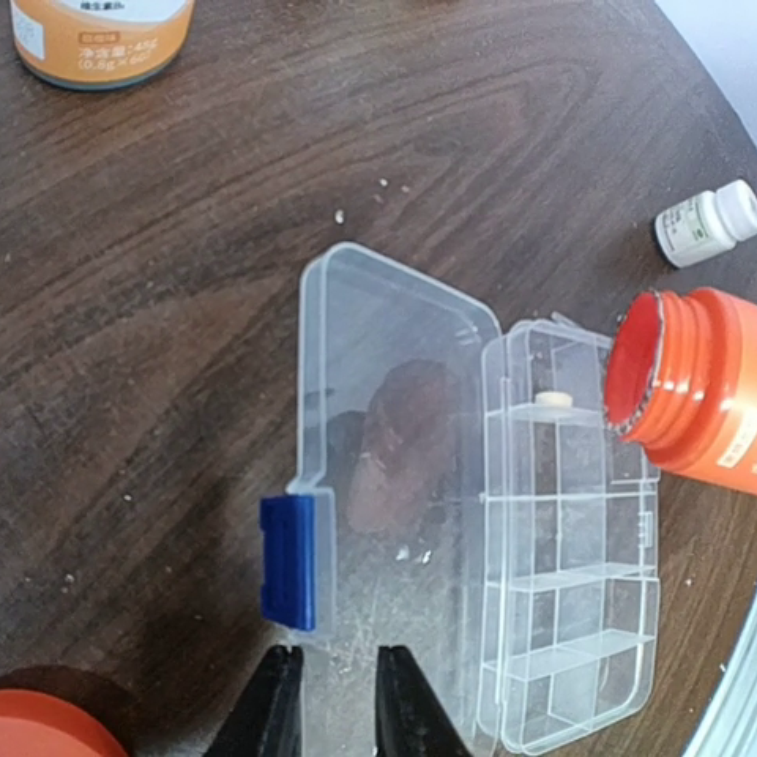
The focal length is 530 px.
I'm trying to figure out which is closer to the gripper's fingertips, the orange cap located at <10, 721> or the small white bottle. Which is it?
the orange cap

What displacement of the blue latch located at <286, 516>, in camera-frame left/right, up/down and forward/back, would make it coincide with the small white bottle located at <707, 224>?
right: 175 mm, then up: 97 mm, then forward: 95 mm

